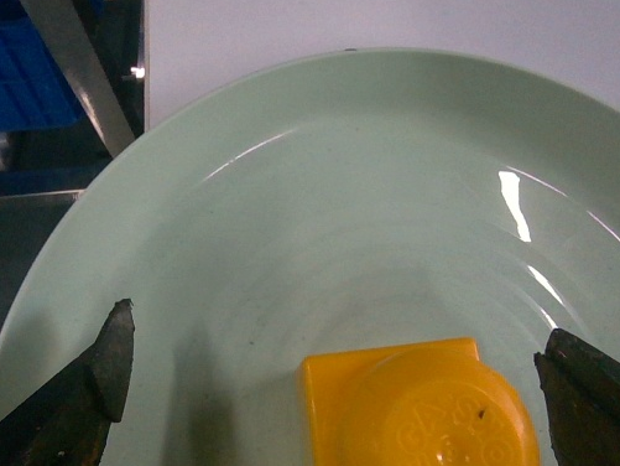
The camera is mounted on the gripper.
<question>What depth does the camera see the plate at? Answer in centimeters. Round it. Reply in plain English.</question>
<answer>Approximately 14cm.</answer>
<question>What depth does the camera see the yellow block at? Answer in centimeters. Round it. Reply in plain English.</question>
<answer>Approximately 8cm.</answer>
<question>Is the yellow block on the left or right of the gripper as seen in the photo? Reply in plain English.</question>
<answer>From what I can see, right.</answer>
<question>Does the direction the gripper faces take it within 0.74cm of the plate?</question>
<answer>no</answer>
